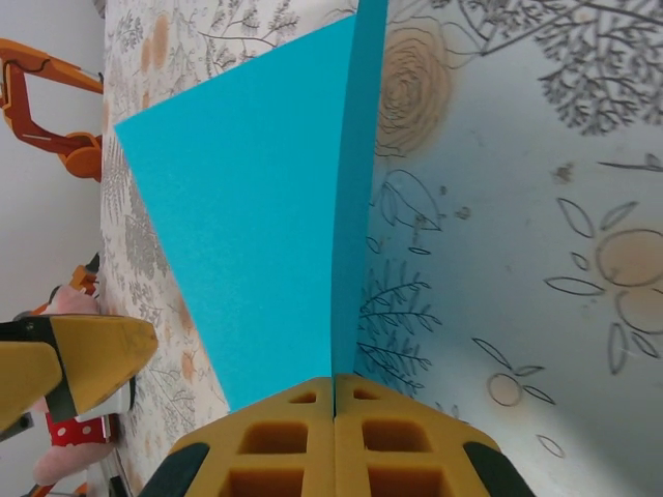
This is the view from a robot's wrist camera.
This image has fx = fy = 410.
Seen from the camera, which is farther off, the spot at column 67, row 33 or the spot at column 565, row 338?
=> the spot at column 67, row 33
Depth of the plane seen at column 259, row 207 from the viewer? [m] Roughly is fine.
=> 0.11 m
is the spot at column 455, row 329 closer than 0.09 m to the camera
Write 1 for yes and 0 for no.
=> 0
Let me check the distance from the plane seen at column 259, row 207 to the spot at column 381, row 201. [m] Roughly is fine.
=> 0.04 m
i need the depth for the spot at column 252, row 419
[m] Roughly is fine.
=> 0.07 m
Tell me the distance between the spot at column 252, row 419 and the spot at column 546, row 461. [m] Roughly is fine.
=> 0.07 m
